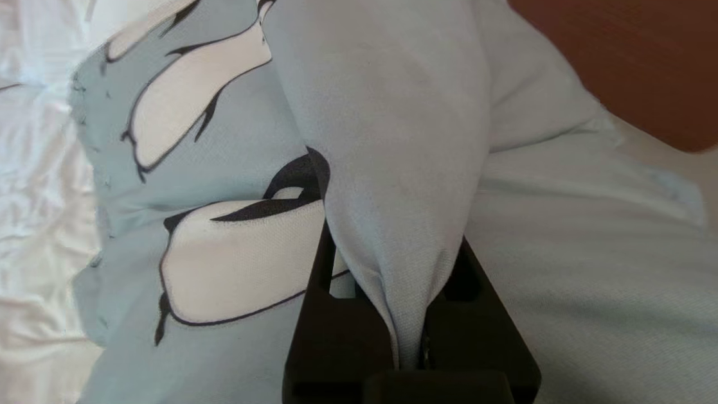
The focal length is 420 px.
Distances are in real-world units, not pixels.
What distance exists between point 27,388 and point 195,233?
54.2 cm

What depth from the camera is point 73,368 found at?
0.519 m

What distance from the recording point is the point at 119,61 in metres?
0.254

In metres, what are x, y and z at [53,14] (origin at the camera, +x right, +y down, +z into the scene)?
(-0.561, -0.345, 0.741)

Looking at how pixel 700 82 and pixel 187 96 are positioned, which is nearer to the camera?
pixel 187 96

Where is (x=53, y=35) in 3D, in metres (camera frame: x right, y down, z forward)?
(-0.582, -0.316, 0.768)

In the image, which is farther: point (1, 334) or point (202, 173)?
point (1, 334)

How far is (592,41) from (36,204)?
86.9cm

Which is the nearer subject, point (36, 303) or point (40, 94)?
point (36, 303)

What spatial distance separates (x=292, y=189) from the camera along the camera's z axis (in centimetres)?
15.6

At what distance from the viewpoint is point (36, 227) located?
2.183 ft

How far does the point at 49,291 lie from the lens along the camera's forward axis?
0.592 m

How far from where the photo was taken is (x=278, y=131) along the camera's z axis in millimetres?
166

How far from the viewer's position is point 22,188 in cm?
72.2

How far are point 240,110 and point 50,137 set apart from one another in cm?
82.7

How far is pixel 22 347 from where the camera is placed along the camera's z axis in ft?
1.785

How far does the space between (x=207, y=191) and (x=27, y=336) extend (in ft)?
1.864
